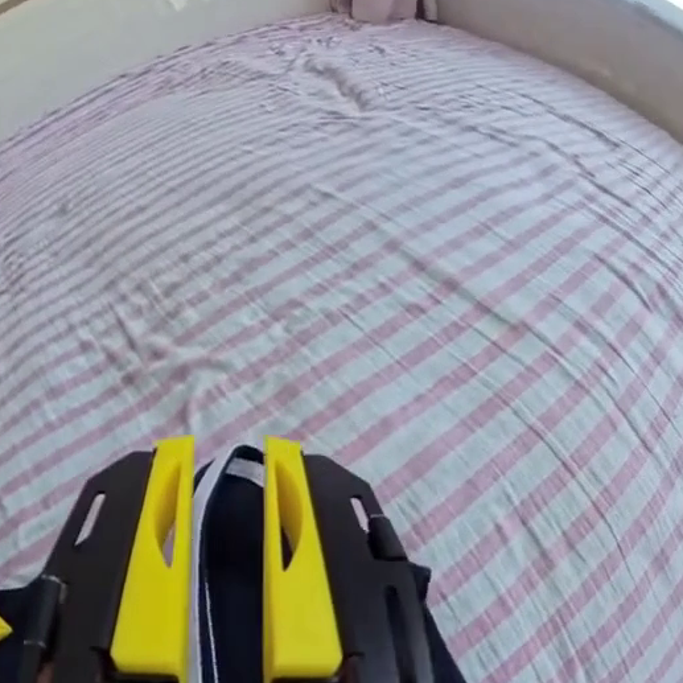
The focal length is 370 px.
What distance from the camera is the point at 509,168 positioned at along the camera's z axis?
630mm

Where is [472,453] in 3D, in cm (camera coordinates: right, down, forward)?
(12.2, 9.3, 32.3)

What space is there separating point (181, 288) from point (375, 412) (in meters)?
0.295

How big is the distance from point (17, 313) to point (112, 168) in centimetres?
42.9

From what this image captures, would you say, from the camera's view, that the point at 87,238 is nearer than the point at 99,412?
No

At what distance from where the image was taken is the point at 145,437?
0.332 metres

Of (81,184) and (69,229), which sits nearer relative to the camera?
(69,229)

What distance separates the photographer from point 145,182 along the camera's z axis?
0.637 meters

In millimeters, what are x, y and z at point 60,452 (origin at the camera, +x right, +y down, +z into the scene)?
(-309, 110, 315)

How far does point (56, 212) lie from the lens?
2.039 feet

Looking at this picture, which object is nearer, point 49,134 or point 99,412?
point 99,412

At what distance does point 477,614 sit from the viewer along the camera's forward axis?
23.6cm

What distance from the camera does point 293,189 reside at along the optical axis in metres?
0.580

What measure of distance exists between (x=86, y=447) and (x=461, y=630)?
40.8 cm

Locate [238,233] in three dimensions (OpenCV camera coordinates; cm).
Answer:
(-13.9, -16.0, 52.1)

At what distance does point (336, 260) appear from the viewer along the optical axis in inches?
18.83

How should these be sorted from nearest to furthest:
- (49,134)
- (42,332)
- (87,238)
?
(42,332), (87,238), (49,134)

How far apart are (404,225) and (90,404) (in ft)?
1.531

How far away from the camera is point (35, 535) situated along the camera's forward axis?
25.2 cm

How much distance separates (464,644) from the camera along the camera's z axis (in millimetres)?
222

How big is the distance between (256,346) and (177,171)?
0.474 m

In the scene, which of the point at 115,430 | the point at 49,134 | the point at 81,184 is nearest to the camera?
the point at 115,430

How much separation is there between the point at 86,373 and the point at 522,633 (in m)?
0.533
